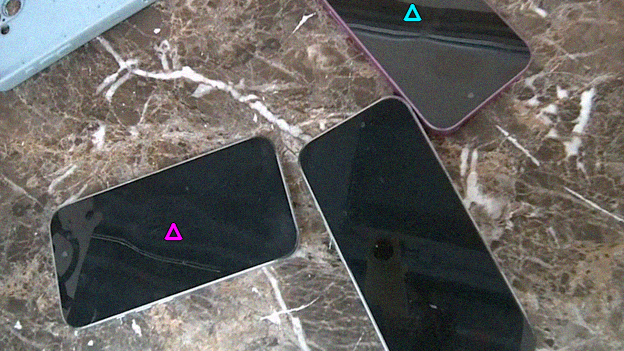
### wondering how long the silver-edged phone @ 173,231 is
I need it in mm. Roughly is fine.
146mm

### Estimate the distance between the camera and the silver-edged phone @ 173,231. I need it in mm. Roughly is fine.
223mm

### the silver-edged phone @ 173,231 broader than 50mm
yes

